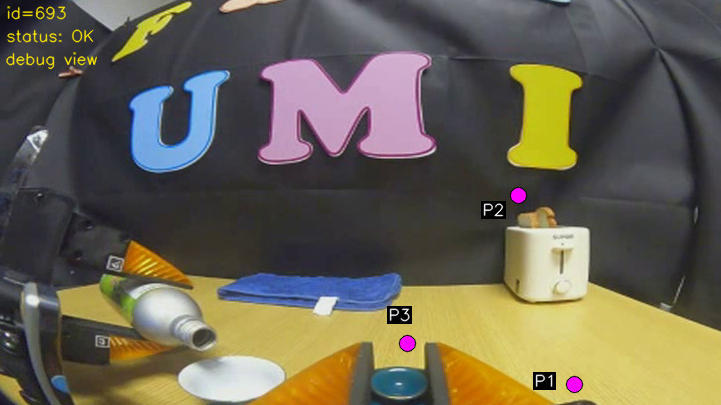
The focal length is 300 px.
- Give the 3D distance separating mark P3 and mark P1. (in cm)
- 20.3cm
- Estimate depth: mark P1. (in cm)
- 15.8cm
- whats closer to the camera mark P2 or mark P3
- Mark P3
